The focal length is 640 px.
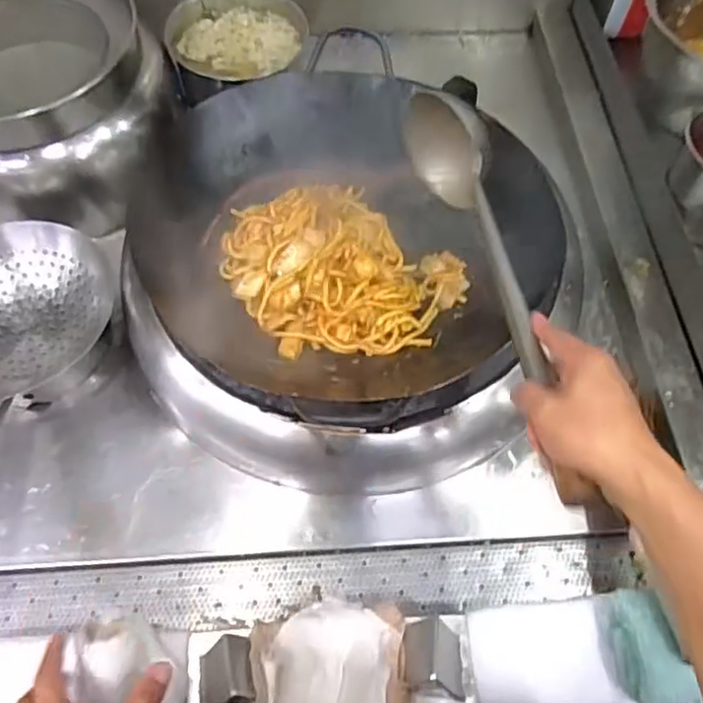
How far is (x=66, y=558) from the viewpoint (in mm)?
666

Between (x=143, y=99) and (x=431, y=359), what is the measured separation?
521 millimetres

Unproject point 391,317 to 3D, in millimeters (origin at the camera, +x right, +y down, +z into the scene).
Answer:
(44, -37, 695)

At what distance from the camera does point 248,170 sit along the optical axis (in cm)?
76.0

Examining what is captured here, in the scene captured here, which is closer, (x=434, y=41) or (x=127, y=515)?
(x=127, y=515)

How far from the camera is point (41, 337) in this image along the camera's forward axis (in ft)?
2.51

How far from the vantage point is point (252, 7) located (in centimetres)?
93.6

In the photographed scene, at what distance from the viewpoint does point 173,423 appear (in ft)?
2.39

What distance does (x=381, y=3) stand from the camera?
3.506ft

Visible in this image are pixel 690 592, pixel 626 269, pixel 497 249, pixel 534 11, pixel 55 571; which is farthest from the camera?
pixel 534 11

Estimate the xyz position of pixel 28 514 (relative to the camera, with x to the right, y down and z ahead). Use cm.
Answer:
(-34.9, 17.6, 68.7)

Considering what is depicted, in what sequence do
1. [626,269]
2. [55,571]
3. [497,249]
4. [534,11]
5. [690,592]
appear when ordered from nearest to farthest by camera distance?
[690,592]
[497,249]
[55,571]
[626,269]
[534,11]

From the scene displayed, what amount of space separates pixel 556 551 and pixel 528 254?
0.32 metres

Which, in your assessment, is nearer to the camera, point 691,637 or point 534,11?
point 691,637

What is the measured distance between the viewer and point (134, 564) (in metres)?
0.67

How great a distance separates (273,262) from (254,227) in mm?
66

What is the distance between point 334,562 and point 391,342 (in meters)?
0.24

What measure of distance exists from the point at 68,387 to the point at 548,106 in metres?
0.83

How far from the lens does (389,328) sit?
692 millimetres

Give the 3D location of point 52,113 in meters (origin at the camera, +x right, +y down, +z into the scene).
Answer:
(-0.363, -0.289, 0.773)

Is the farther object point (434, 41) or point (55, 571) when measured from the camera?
point (434, 41)

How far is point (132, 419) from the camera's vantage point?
2.410 feet
